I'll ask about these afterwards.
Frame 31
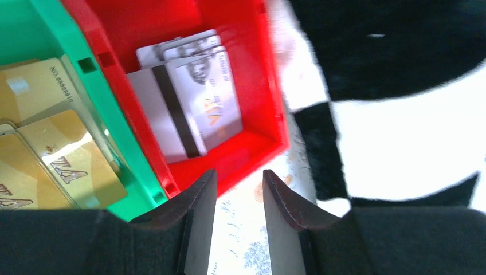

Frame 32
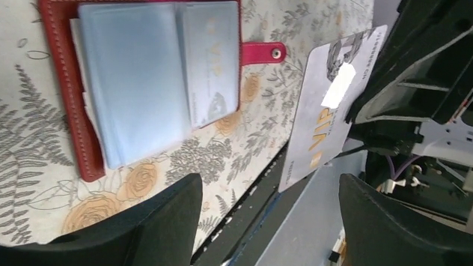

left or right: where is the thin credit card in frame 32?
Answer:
right
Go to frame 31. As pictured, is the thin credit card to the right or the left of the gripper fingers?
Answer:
left
